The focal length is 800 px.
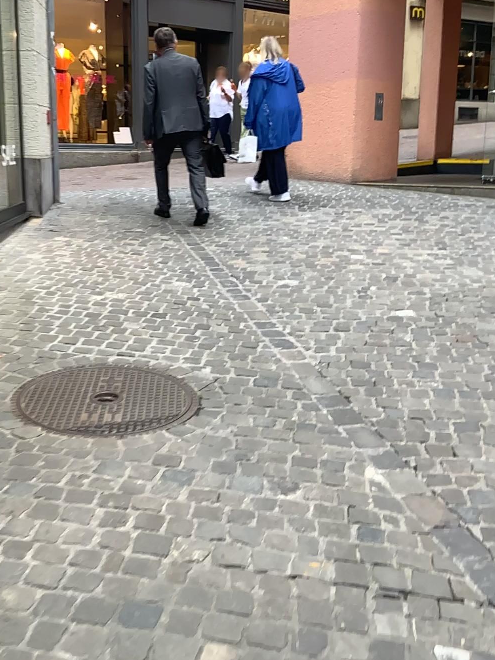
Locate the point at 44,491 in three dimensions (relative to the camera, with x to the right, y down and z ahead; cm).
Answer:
(-64, 51, 250)

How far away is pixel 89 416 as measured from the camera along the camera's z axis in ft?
10.1

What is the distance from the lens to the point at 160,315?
14.2ft

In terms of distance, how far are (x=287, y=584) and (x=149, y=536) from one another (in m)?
0.43

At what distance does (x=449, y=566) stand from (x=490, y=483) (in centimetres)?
54

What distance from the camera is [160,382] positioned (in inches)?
136

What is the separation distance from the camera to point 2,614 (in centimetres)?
192

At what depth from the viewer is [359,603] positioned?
2.09 m

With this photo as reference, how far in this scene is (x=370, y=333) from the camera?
419 centimetres

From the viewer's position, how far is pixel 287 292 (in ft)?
16.0

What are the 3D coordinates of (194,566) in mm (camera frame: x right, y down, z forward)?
(-145, 637, 2184)

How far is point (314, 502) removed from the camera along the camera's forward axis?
2.56 m

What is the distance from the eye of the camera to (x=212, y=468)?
2738 millimetres

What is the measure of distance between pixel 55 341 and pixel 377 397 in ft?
5.13

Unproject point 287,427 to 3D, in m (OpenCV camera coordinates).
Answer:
(0.15, 0.37, 3.10)
